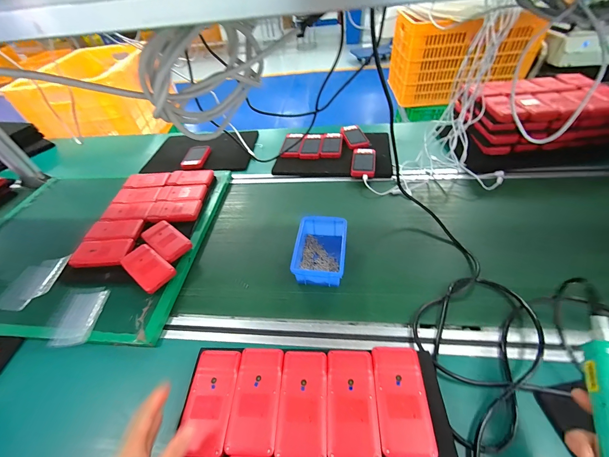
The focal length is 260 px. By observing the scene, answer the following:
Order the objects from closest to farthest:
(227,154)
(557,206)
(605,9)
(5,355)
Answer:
(5,355)
(557,206)
(227,154)
(605,9)

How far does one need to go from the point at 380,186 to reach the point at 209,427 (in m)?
0.62

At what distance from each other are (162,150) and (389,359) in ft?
3.27

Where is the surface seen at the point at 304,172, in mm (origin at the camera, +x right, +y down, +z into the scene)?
(-1, -168, 792)

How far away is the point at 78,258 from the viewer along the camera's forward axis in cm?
57.9

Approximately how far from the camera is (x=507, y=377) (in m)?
0.39

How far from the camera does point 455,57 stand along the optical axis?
142.1 centimetres

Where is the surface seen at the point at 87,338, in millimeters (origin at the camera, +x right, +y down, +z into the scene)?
(-385, 195, 469)

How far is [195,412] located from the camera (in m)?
0.34

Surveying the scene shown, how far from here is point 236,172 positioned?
0.83 m

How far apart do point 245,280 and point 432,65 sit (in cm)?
163.6

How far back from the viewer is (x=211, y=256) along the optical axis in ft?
1.93

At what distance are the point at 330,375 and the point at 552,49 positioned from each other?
6.926 ft

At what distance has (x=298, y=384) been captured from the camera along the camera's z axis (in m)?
0.35

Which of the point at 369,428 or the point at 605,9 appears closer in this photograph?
the point at 369,428

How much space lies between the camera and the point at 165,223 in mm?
620

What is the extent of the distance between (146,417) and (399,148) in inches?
36.17

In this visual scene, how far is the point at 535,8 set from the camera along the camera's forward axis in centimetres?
34.0

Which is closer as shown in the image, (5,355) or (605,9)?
(5,355)

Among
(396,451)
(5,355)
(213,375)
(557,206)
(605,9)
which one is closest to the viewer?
(396,451)

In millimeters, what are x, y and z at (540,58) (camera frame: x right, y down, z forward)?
(1357, -975, 1519)

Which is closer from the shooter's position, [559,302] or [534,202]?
[559,302]

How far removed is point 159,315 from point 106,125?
132.0 centimetres
